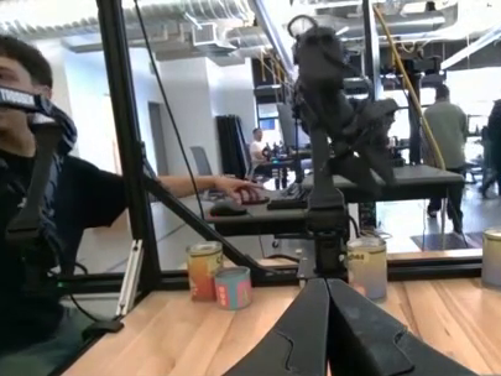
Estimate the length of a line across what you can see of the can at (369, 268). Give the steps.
Real size ≈ 6.5 cm
Opposite edges: (348, 268), (386, 268)
Size in the image = 386 - 348 = 38 px
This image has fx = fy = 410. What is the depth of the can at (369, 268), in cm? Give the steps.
Depth = focal length × real size / size in the image = 410 × 6.5 / 38 = 70.1 cm
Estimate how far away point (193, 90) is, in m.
5.197
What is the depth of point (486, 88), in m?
5.232
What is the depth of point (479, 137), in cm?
537.8
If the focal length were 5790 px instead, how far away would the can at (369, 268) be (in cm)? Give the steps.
Depth = focal length × real size / size in the image = 5790 × 6.5 / 38 = 990.4 cm
